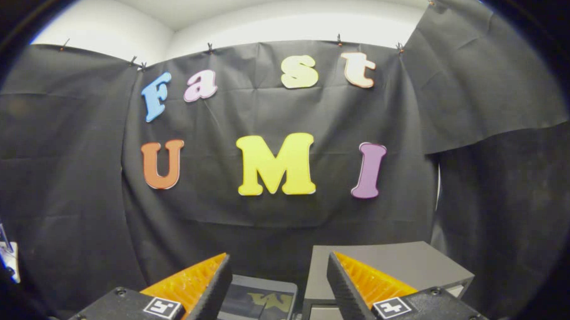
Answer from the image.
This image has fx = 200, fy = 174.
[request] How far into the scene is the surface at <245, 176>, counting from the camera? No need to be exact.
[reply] 26 in.
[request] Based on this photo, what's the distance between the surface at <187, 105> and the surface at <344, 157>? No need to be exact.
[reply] 25 in.
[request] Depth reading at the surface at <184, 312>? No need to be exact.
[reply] 2 in.
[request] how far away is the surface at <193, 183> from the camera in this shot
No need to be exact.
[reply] 27 in.
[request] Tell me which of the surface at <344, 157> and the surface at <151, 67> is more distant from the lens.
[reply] The surface at <151, 67>.
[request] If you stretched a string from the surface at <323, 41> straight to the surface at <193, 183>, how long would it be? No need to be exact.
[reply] 32 in.
